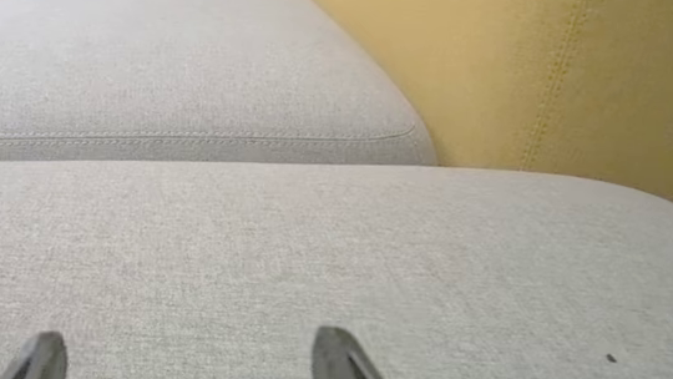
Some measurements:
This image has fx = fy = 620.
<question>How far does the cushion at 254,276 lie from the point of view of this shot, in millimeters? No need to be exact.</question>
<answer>263</answer>
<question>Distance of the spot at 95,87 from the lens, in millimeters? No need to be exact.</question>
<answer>560</answer>
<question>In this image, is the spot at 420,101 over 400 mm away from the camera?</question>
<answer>yes</answer>
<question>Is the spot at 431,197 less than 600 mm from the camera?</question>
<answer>yes</answer>
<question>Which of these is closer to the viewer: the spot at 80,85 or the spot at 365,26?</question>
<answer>spot at 80,85</answer>
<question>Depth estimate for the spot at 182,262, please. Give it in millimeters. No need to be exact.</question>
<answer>263</answer>
